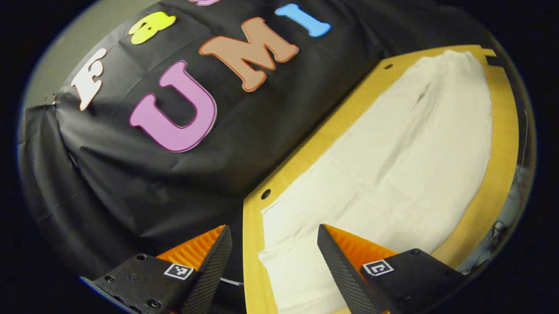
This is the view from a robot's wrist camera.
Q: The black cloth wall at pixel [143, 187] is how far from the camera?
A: 53.3 centimetres
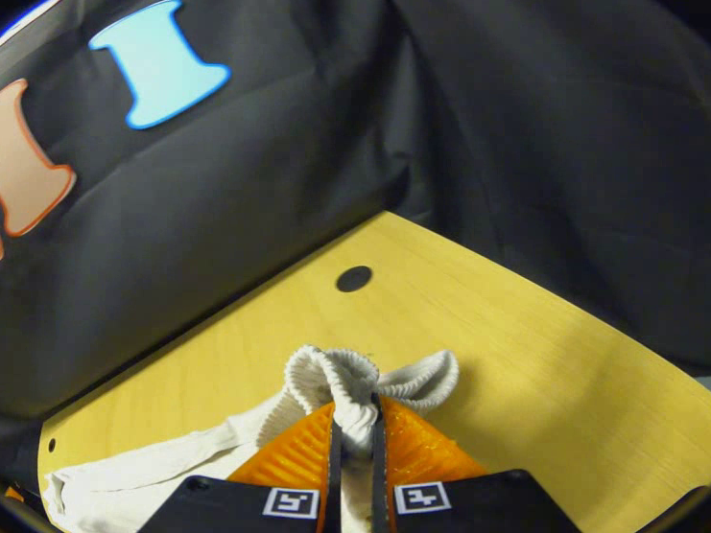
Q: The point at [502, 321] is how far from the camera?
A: 25.3 centimetres
